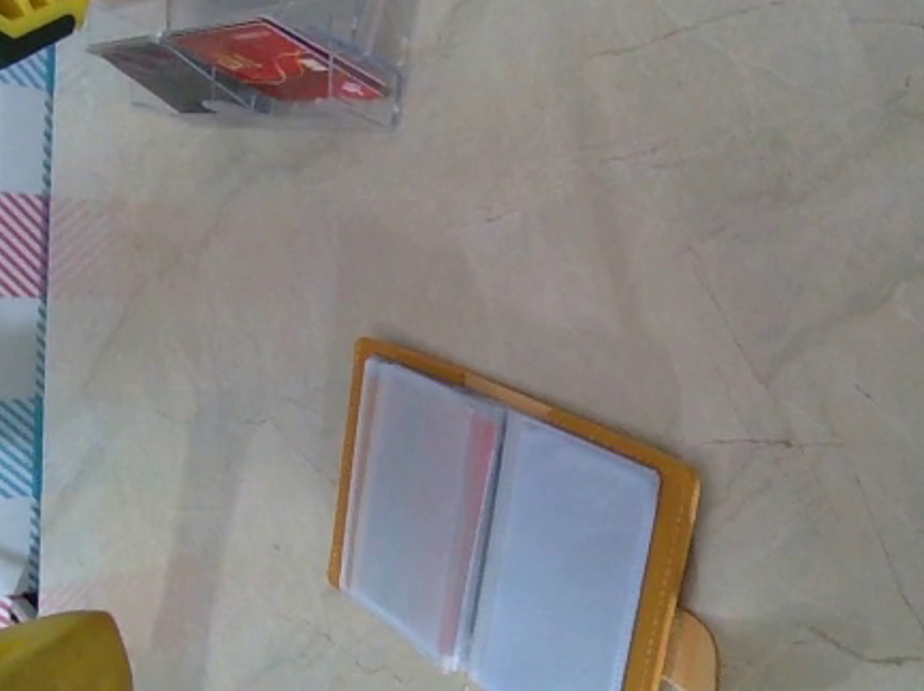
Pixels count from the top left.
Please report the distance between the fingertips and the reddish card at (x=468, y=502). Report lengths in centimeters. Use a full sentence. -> The gap between the jaw tips and the reddish card at (x=468, y=502) is about 18.8 cm.
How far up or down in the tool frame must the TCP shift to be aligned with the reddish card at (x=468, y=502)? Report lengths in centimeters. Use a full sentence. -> The gripper's vertical error to the reddish card at (x=468, y=502), expressed in its own frame, is 10.0 cm down.
